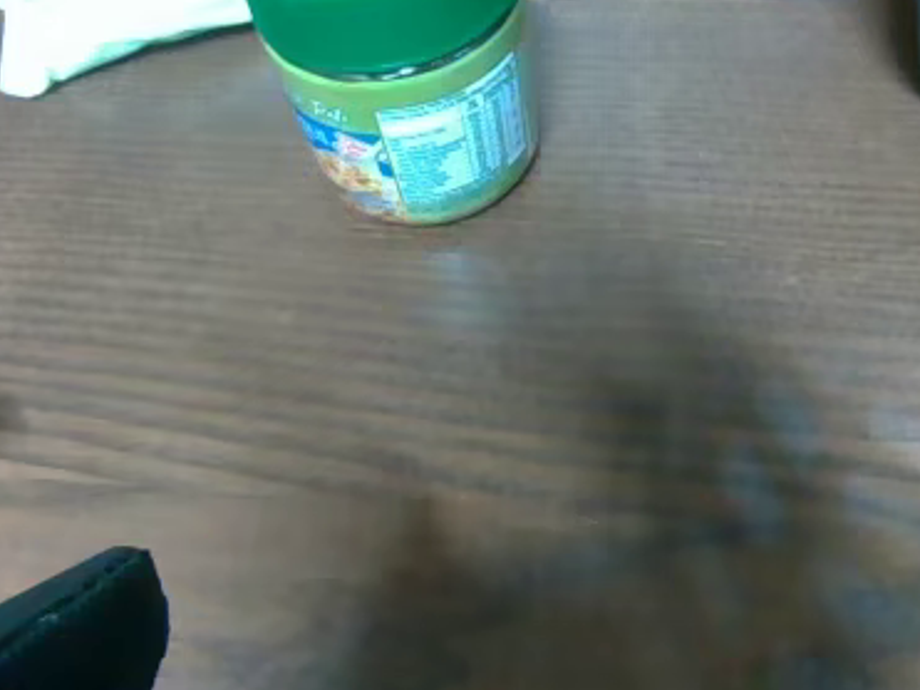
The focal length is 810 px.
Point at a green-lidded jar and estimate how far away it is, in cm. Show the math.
Pixel: (398, 48)
Edges: (269, 51), (521, 29)
Size in the image = sqrt((521 - 269)**2 + (51 - 29)**2) = 253 px
Actual size ~ 6.1 cm
Depth = focal length * actual size / size in the image = 810 * 6.1 / 253 = 19.5 cm
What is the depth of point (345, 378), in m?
0.213
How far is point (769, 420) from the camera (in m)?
0.198
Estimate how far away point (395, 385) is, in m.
0.210
